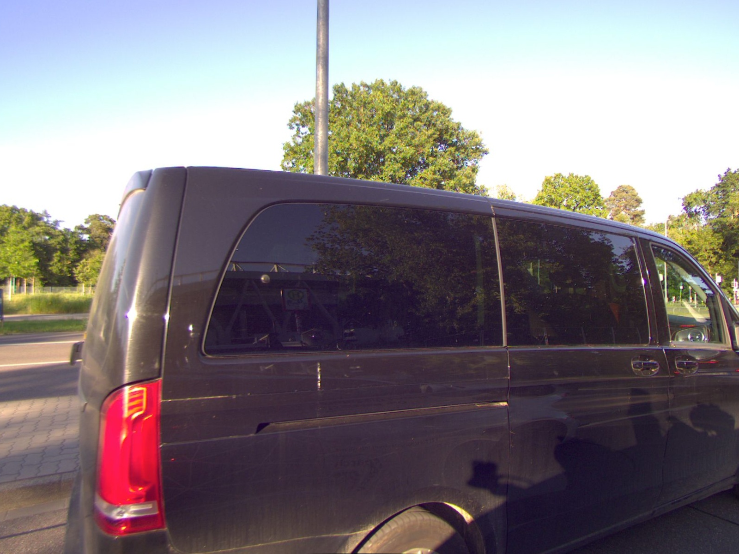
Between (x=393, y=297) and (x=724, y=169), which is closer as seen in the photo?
(x=393, y=297)

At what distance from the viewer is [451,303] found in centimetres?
175

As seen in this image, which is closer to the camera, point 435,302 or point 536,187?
point 435,302

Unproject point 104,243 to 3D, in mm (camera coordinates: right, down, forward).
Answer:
(-697, -83, 1192)

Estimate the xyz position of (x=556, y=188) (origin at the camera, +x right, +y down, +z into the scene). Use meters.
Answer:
(31.40, -14.35, 76.74)

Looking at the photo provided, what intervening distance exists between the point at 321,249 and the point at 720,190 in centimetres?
9890

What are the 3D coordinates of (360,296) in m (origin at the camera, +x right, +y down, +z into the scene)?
(-0.03, 0.06, 1.60)

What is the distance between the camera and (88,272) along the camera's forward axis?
45.1 inches

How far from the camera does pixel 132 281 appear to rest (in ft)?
3.87

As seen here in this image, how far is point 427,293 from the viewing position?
170cm

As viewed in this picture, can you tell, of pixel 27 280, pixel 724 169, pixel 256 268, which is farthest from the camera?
pixel 724 169

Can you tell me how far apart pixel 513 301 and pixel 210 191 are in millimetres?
1216

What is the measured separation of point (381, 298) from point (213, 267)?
612 millimetres

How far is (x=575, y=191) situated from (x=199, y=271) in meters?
82.1

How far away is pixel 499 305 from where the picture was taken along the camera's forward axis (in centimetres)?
192

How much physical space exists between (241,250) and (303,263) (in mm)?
200

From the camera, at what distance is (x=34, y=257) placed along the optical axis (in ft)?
3.72

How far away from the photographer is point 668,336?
10.1 ft

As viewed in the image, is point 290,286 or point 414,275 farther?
point 414,275

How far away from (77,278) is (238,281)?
16.0 inches

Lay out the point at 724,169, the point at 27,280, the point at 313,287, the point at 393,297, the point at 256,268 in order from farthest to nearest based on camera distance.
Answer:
the point at 724,169, the point at 393,297, the point at 313,287, the point at 256,268, the point at 27,280

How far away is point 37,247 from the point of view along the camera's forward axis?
111 centimetres

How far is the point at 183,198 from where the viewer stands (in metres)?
1.46
